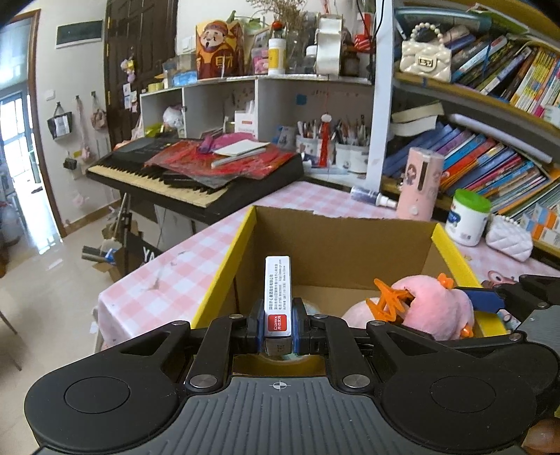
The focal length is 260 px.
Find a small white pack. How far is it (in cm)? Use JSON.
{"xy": [277, 298], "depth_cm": 13.7}
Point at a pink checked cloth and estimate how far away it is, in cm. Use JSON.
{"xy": [196, 259], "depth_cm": 41.4}
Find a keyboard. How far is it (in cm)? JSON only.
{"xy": [153, 184], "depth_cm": 68.2}
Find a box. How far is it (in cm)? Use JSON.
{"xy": [336, 245], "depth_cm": 32.5}
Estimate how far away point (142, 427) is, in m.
0.04
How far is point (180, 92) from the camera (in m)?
1.12
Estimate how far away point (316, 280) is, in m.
0.36
